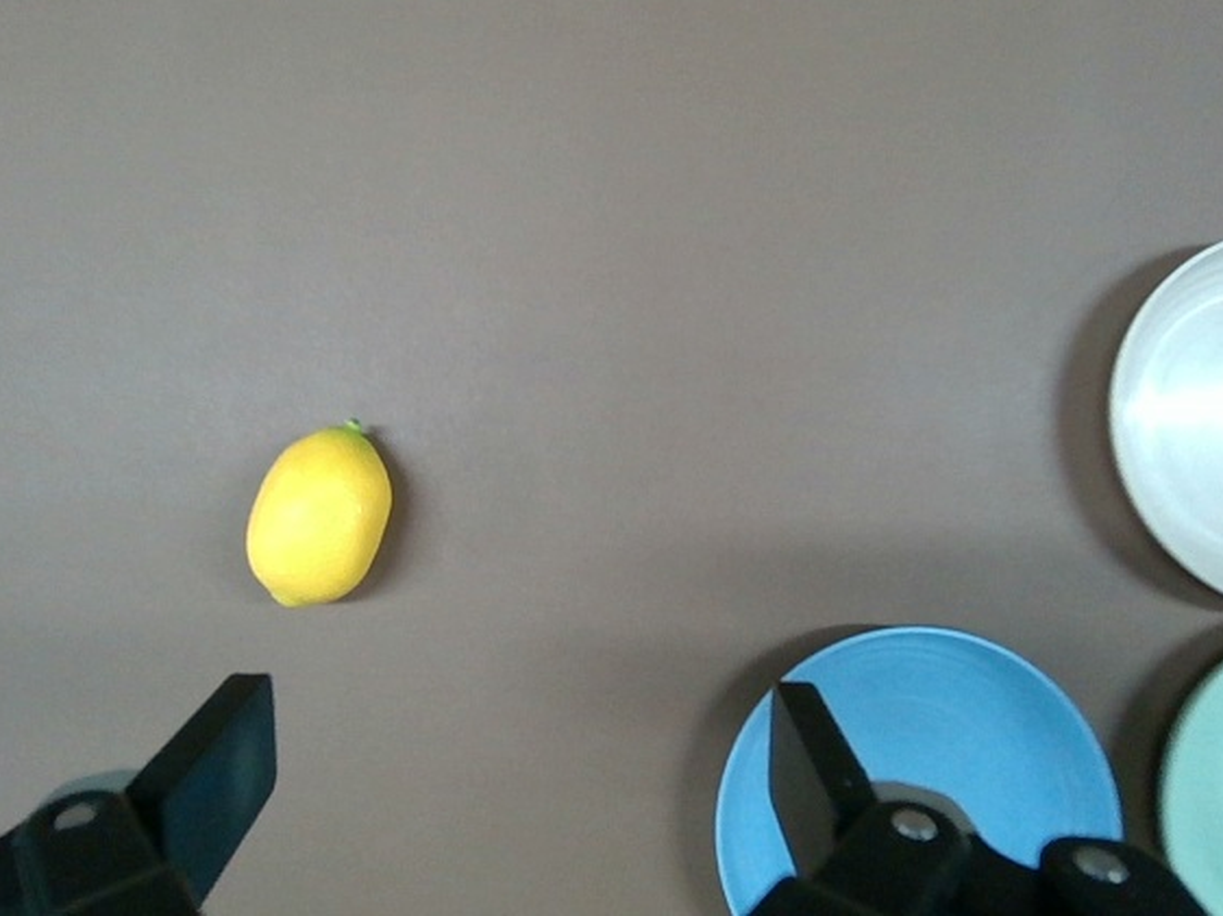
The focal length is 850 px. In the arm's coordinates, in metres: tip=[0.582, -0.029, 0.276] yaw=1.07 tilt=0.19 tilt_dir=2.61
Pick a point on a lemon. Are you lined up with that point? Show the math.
Lemon: pixel (320, 512)
Where the gripper would land: (557, 578)
Gap right in the picture ≈ -0.106 m
Gap up in the picture ≈ 0.038 m
Picture right, in the arm's axes = (cos(yaw), sin(yaw)) = (cos(1.07), sin(1.07)) = (0.480, 0.877)
Picture up, in the arm's axes = (-sin(yaw), cos(yaw)) = (-0.877, 0.480)
Move = gap right × picture right + gap up × picture up = -0.106 × (0.480, 0.877) + 0.038 × (-0.877, 0.480) = (-0.084, -0.075) m
Goal = tip + move = (0.582, -0.029) + (-0.084, -0.075) = (0.498, -0.104) m
Length of the move = √((-0.084)² + (-0.075)²) = 0.113 m
Lined up (within 0.02 m)? 0.113 ≥ 0.02, so no
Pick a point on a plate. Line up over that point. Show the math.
Plate: pixel (1187, 405)
Where the gripper would land: (557, 578)
Gap right in the picture ≈ 0.333 m
Gap up in the picture ≈ 0.082 m
Picture right, in the arm's axes = (cos(yaw), sin(yaw)) = (cos(1.07), sin(1.07)) = (0.480, 0.877)
Picture up, in the arm's axes = (-sin(yaw), cos(yaw)) = (-0.877, 0.480)
Move = gap right × picture right + gap up × picture up = 0.333 × (0.480, 0.877) + 0.082 × (-0.877, 0.480) = (0.088, 0.331) m
Goal = tip + move = (0.582, -0.029) + (0.088, 0.331) = (0.670, 0.302) m
Length of the move = √(0.088² + 0.331²) = 0.342 m
Lined up before moving (within 0.02 m)? 0.342 ≥ 0.02, so no
